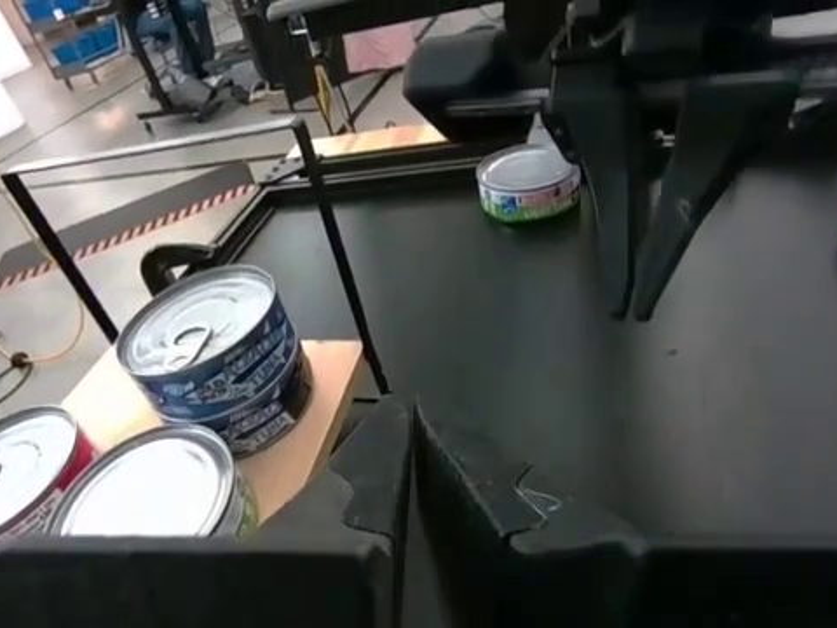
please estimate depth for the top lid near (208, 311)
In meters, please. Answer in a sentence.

Along the camera's viewing axis, the top lid near (208, 311) is 0.286 m out.

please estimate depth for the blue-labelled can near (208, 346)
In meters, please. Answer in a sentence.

Along the camera's viewing axis, the blue-labelled can near (208, 346) is 0.262 m out.

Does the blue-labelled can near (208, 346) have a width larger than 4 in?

No

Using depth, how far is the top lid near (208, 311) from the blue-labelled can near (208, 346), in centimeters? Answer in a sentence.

The segment joining the top lid near (208, 311) and the blue-labelled can near (208, 346) has a length of 3.0 cm.

